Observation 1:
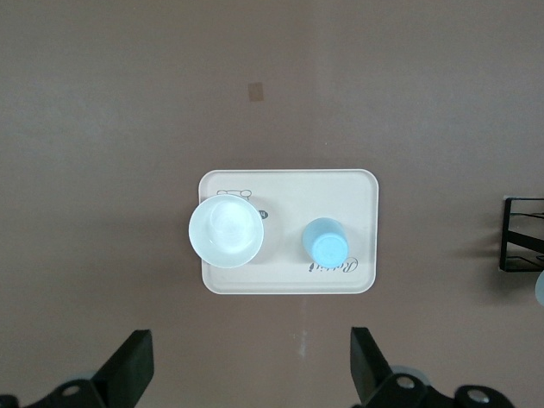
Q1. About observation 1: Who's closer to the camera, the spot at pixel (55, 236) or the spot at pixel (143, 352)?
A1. the spot at pixel (143, 352)

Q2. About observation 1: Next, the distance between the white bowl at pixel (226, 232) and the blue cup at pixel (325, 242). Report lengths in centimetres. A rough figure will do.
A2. roughly 17 cm

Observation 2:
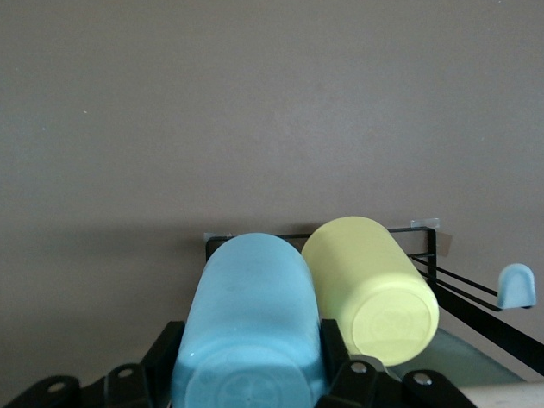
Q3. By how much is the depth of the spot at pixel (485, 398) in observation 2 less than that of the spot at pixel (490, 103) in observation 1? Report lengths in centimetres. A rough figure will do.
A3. 37 cm

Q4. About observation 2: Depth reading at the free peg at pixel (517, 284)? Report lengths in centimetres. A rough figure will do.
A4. roughly 18 cm

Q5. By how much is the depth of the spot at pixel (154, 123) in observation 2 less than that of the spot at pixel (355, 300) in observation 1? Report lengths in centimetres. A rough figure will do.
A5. 29 cm

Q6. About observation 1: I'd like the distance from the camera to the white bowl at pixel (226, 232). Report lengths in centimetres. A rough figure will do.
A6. roughly 57 cm

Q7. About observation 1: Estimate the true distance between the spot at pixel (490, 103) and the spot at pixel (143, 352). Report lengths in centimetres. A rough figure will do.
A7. roughly 63 cm

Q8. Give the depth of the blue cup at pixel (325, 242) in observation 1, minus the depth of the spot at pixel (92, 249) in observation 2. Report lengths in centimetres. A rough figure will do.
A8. 18 cm

